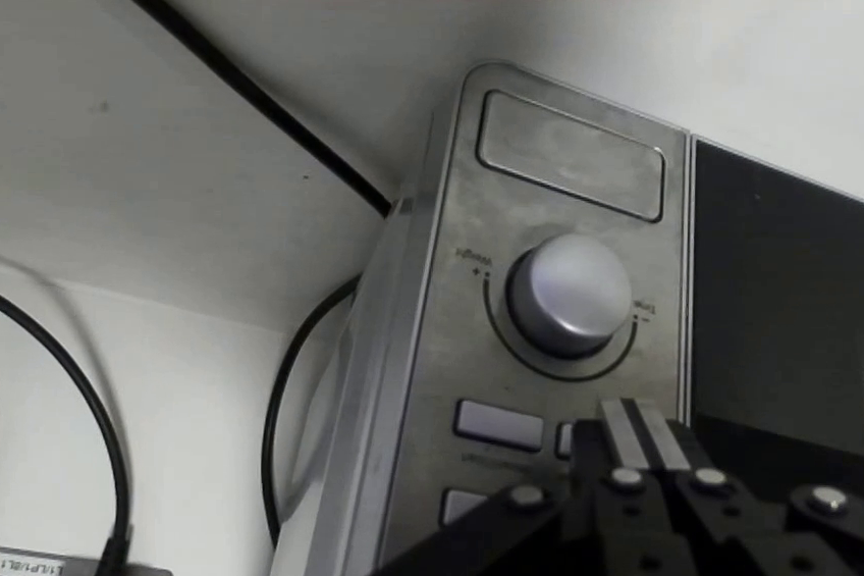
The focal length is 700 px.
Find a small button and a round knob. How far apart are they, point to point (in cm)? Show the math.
Small button: at (497, 425), depth ~ 16.9 cm
Round knob: at (570, 288), depth ~ 17.6 cm
Offset across the image ~ 3.9 cm
Depth offset = 17.6 - 16.9 = 0.7 cm
Total distance = sqrt(offset across the image**2 + depth offset**2) = sqrt(3.9**2 + 0.7**2) = 4.0 cm
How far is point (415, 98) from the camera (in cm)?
24.5
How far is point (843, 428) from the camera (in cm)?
21.4
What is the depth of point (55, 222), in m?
0.363
